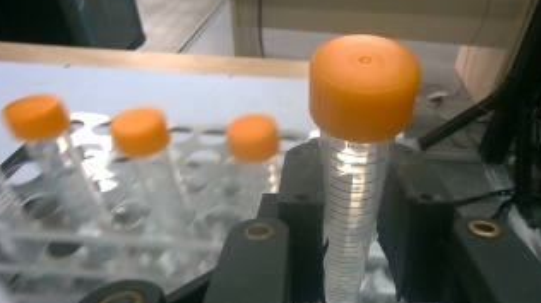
Is the orange-capped tube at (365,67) to the left or right of the orange cap at (252,132) in the image? Answer in JSON.
Answer: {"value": "right"}
Is the orange cap at (252,132) narrow enough for the fingers, given they open to 40 mm? Answer in JSON.
Answer: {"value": true}
Judging by depth from the camera, is the orange cap at (252,132) closer or farther than the orange-capped tube? Answer in JSON.
Answer: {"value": "farther"}
